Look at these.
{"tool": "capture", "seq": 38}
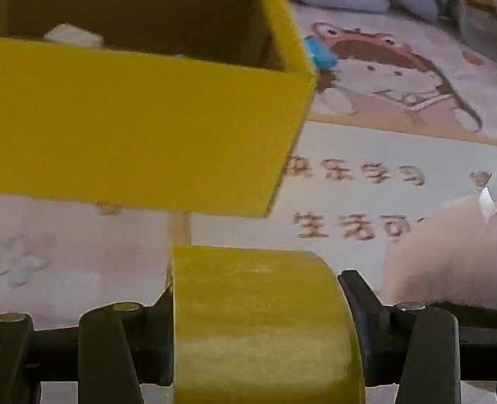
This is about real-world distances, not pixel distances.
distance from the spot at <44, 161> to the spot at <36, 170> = 0.4 in
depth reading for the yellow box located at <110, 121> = 11.5 in
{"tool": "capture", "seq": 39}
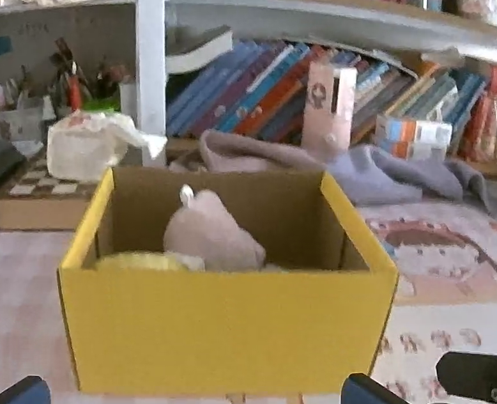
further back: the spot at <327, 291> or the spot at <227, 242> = The spot at <227, 242>
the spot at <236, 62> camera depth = 32.6 in
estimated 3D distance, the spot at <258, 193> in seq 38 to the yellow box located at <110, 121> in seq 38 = 4.4 in
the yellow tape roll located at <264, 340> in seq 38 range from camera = 3.5 in
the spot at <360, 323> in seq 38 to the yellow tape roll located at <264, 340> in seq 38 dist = 0.8 in
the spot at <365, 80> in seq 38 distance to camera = 21.7 in
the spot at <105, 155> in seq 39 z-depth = 24.1 in
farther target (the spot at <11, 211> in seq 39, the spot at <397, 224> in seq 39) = The spot at <397, 224> in seq 39
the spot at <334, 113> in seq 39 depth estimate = 30.7 in
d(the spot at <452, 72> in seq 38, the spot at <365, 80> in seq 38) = 6.6 in
